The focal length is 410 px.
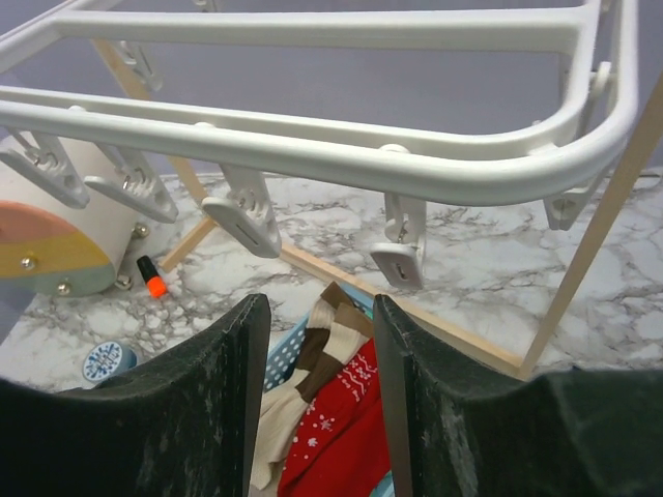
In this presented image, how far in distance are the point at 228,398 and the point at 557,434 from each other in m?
0.078

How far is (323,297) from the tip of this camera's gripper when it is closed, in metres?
0.389

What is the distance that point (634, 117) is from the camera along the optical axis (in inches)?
4.18

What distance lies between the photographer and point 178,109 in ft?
0.473

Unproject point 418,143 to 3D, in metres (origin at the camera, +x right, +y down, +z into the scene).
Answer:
(0.023, -0.030, 0.111)

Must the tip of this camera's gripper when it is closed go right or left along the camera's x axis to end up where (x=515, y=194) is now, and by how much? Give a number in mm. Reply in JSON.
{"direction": "right", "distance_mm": 51}

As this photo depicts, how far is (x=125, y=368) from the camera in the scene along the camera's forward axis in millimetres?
574

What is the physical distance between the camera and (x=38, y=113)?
0.167 m

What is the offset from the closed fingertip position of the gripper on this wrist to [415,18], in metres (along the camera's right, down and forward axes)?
(0.041, -0.119, 0.023)

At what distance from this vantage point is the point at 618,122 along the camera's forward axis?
0.339 ft

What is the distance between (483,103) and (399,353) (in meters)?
0.644

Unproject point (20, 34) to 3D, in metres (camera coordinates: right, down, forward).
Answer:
(-0.187, -0.129, 0.239)

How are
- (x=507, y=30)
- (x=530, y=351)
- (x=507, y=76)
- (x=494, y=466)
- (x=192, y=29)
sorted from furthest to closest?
(x=507, y=76), (x=530, y=351), (x=192, y=29), (x=507, y=30), (x=494, y=466)

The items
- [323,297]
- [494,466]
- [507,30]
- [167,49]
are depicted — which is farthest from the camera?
[167,49]

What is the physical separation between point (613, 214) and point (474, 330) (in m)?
0.343

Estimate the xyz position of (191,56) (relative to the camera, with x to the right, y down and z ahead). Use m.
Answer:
(-0.238, -0.323, 0.667)

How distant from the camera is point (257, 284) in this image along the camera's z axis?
27.04 inches

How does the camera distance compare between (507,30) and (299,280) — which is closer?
(507,30)

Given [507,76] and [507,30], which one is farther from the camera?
[507,76]

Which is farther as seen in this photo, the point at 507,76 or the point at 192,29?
the point at 507,76

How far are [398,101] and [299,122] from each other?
0.589 m

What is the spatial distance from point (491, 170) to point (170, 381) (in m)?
0.085

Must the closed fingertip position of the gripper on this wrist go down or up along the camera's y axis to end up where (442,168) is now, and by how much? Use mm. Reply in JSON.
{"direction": "up", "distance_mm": 41}

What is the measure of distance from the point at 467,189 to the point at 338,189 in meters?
0.688

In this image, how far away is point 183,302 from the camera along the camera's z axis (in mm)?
695

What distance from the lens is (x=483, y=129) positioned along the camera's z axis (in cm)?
68.0

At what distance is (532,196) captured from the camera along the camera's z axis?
10.3 cm
